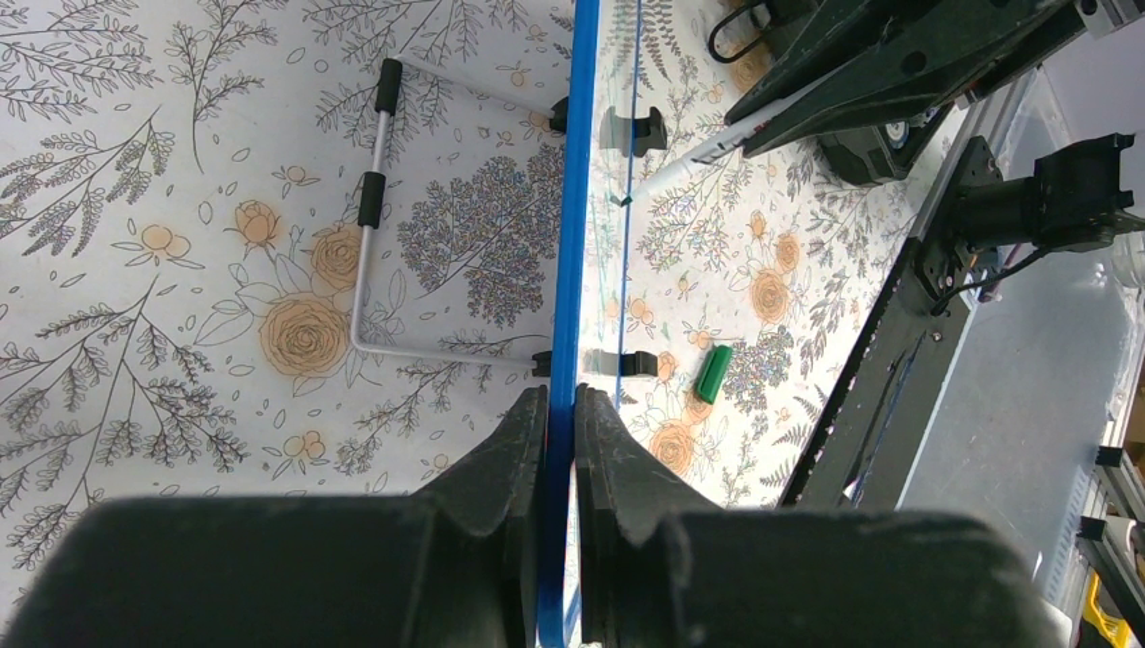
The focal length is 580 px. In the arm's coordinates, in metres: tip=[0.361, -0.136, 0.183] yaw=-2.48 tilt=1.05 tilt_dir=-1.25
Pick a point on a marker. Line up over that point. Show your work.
Marker: at (697, 155)
Going straight down, the gripper lands at: (399, 389)
Gap right in the picture: about 0.102 m
Gap up in the picture: about 0.107 m
Picture right, in the arm's axes = (cos(yaw), sin(yaw)) = (cos(-2.48), sin(-2.48)) = (-0.789, -0.614)
Picture up, in the arm's axes = (-sin(yaw), cos(yaw)) = (0.614, -0.789)
Move = gap right * picture right + gap up * picture up = 0.102 * (-0.789, -0.614) + 0.107 * (0.614, -0.789) = (-0.015, -0.147) m
New position = tip + move = (0.361, -0.136) + (-0.015, -0.147) = (0.346, -0.283) m
Distance to move = sqrt((-0.015)^2 + (-0.147)^2) = 0.148 m
Already lined up (within 0.02 m)? 0.148 >= 0.02, so no
